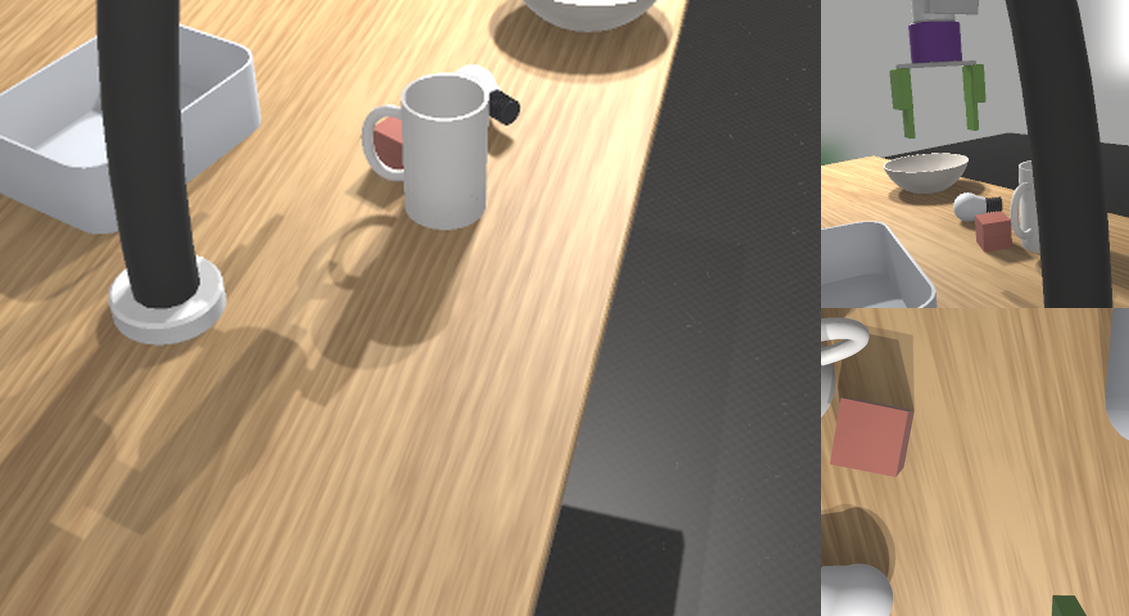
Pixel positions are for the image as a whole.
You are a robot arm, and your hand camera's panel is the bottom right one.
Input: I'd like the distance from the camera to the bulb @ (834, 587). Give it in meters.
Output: The depth is 0.274 m.
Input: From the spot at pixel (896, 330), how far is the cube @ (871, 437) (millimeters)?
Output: 79 mm or so.
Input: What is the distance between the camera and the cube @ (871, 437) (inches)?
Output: It's about 10.3 in away.
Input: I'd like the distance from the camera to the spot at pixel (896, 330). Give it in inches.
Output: Somewhere near 11.5 in.
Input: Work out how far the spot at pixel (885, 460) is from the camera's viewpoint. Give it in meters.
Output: Looks like 0.264 m.
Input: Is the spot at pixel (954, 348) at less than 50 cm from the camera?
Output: yes
